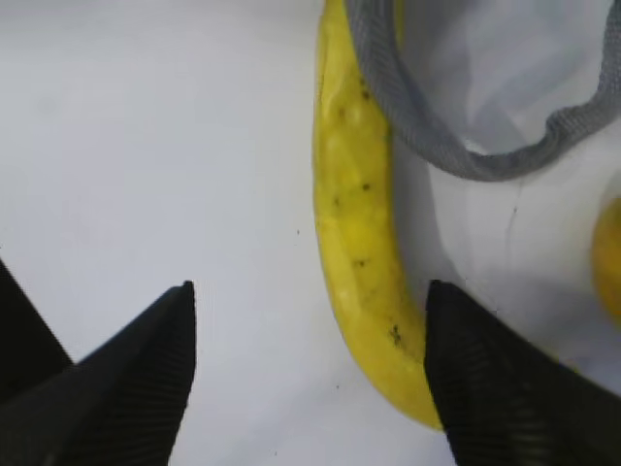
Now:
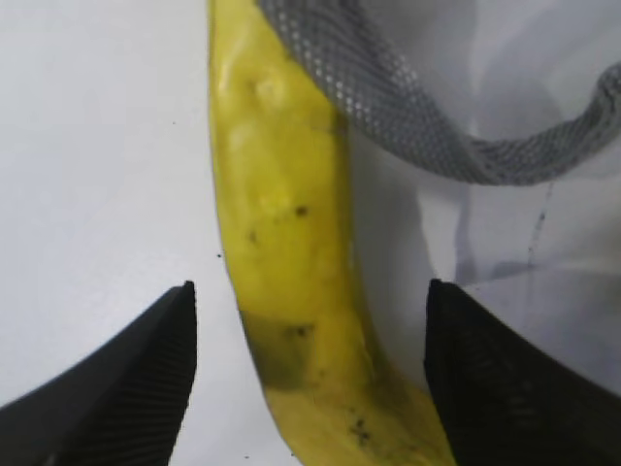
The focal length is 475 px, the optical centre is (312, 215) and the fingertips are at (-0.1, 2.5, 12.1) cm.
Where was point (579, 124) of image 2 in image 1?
[535, 146]
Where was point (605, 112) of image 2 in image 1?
[550, 138]
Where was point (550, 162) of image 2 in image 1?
[516, 166]
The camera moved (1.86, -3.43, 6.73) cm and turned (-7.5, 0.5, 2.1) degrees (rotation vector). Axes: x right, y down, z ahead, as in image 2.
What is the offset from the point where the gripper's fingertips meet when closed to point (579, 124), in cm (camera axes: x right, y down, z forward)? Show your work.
In image 1: (535, 146)
Lens distortion: small
With the camera's turn undone = (535, 146) rotated by (7.5, -0.5, -2.1) degrees = (533, 73)
Shift in y = 73 − 124 = -51 px
Pixels from centre = 73 − 215 = -142 px
Depth = (focal length × move down − pixels from centre × move ahead) / shift = (475 × (-3.43) − (-142) × 6.73) / (-51) = (-1629.25 − (-955.66)) / (-51) = -673.59 / (-51) = 13.2 cm
Right of the camera = (x − centre x) × depth / focal length = (579 − 312) × 13.2 / 475 = 7.4 cm
Down from the camera = (y − centre y) × depth / focal length = (124 − 215) × 13.2 / 475 = -2.5 cm
From the fingertips = (right, down, depth) − fingertips = (7.4, -2.5, 13.2) − (-0.1, 2.5, 12.1) = (7.5, -5.0, 1.1) cm
If I closed now, would that point be between the fingertips? no
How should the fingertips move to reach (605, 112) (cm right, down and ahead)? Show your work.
In image 1: (550, 138)
Lens distortion: small
With the camera's turn undone = (550, 138) rotated by (7.5, -0.5, -2.1) degrees = (548, 64)
Shift in x = 548 − 605 = -57 px
Pixels from centre = 548 − 312 = 236 px
Depth = (focal length × move right − pixels from centre × move ahead) / shift = (475 × 1.86 − 236 × 6.73) / (-57) = (883.5 − 1588.28) / (-57) = -704.78 / (-57) = 12.4 cm
Right of the camera = (x − centre x) × depth / focal length = (605 − 312) × 12.4 / 475 = 7.6 cm
Down from the camera = (y − centre y) × depth / focal length = (112 − 215) × 12.4 / 475 = -2.7 cm
From the fingertips = (right, down, depth) − fingertips = (7.6, -2.7, 12.4) − (-0.1, 2.5, 12.1) = (7.7, -5.2, 0.3) cm
If I closed now, would that point be between the fingertips? no
